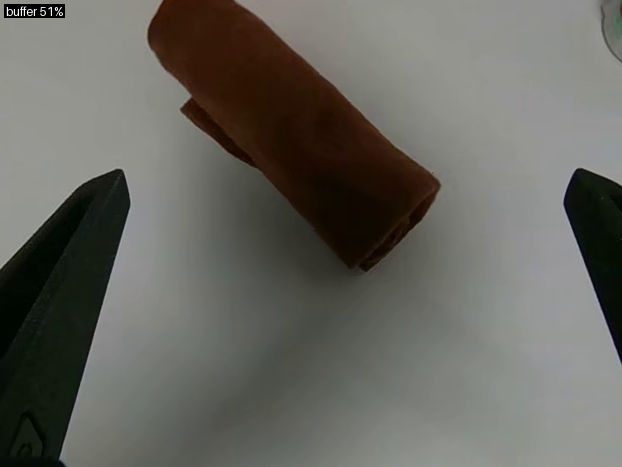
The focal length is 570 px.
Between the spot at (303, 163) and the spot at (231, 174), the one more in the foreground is the spot at (303, 163).
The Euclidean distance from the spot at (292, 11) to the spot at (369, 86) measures 7.0 cm.
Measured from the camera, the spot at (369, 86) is 34.2 cm away.
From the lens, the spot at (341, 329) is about 30.8 cm away.
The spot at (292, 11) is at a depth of 35.1 cm.
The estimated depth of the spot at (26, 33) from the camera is 33.6 cm.
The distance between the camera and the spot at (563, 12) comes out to 36.2 cm.
